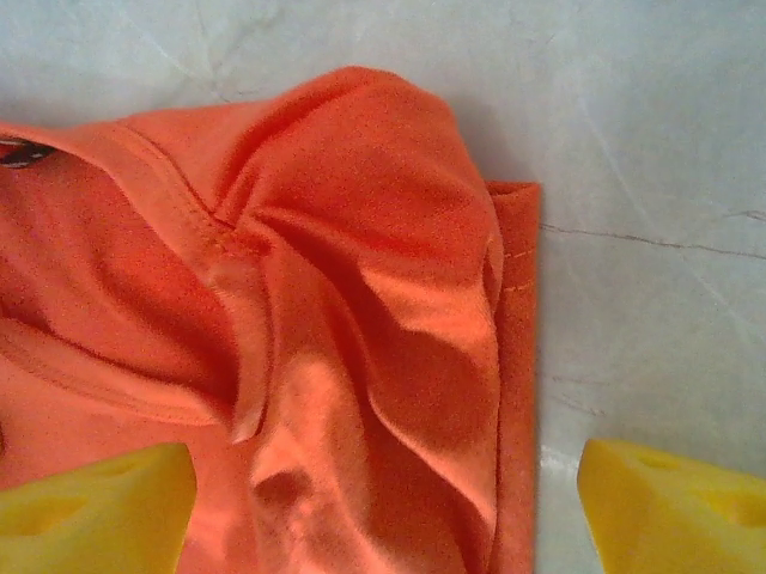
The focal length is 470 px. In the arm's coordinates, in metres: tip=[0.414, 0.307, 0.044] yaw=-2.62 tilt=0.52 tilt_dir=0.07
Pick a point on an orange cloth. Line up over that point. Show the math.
Orange cloth: pixel (280, 286)
Going straight down, the gripper lands at: (386, 463)
Offset right in the picture ≈ -0.022 m
Offset up in the picture ≈ 0.034 m
Picture right, in the arm's axes = (cos(yaw), sin(yaw)) = (cos(-2.62), sin(-2.62)) = (-0.867, -0.498)
Picture up, in the arm's axes = (-sin(yaw), cos(yaw)) = (0.498, -0.867)
Move = offset right × picture right + offset up × picture up = -0.022 × (-0.867, -0.498) + 0.034 × (0.498, -0.867) = (0.036, -0.019) m
New position = tip + move = (0.414, 0.307) + (0.036, -0.019) = (0.450, 0.288) m
Length of the move = √(0.036² + (-0.019)²) = 0.041 m
Lined up already (within 0.02 m)? 0.041 ≥ 0.02, so no
